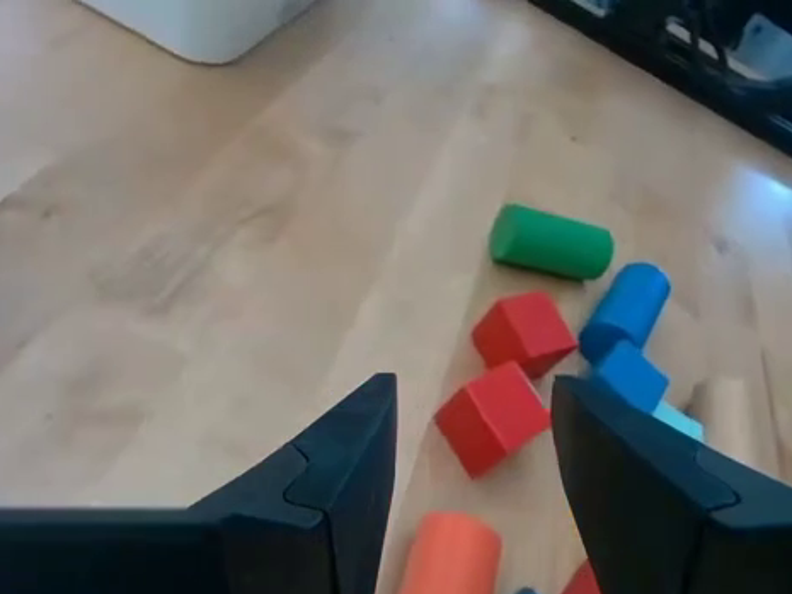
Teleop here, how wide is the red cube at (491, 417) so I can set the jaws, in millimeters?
40 millimeters
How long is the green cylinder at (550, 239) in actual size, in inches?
That's around 2.6 inches.
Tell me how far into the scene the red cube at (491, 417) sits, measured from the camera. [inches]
Looks like 8.0 inches.
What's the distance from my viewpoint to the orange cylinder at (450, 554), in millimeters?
I'd estimate 173 millimeters.
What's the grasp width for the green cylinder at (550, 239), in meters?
0.031 meters wide.
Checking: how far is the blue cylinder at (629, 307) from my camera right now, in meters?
0.274 meters, roughly.
